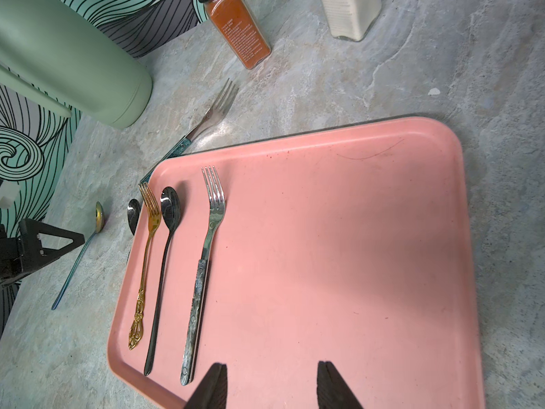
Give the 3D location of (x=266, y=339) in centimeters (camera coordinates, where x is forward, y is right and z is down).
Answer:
(21.3, -0.5, 11.6)

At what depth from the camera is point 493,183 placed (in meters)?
0.161

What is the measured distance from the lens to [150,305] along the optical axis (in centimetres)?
29.2

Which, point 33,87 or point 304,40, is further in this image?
point 33,87

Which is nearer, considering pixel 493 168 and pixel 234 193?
pixel 493 168

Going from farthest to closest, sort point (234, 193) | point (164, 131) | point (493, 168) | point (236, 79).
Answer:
point (164, 131) > point (236, 79) > point (234, 193) > point (493, 168)

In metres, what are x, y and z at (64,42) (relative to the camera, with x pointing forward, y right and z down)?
(0.336, -0.315, -0.229)

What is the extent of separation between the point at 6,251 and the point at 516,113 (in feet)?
1.886

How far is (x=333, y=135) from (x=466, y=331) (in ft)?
0.541

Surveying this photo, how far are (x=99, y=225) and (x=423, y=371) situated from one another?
1.536ft

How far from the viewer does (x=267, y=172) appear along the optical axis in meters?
0.242

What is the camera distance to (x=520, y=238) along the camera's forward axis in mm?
150

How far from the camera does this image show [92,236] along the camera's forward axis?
40.1 centimetres

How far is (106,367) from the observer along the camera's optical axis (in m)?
0.322

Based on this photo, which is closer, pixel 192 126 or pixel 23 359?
pixel 192 126

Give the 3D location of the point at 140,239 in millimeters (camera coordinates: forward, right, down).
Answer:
(321, -189, 46)

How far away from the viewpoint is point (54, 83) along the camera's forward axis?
348 mm

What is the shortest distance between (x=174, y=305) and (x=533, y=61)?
0.385m

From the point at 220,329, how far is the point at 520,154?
28.0 centimetres

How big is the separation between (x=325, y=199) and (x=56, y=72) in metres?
0.444

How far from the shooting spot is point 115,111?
0.415 m

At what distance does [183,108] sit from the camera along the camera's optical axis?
372mm

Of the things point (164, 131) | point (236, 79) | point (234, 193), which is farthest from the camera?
point (164, 131)
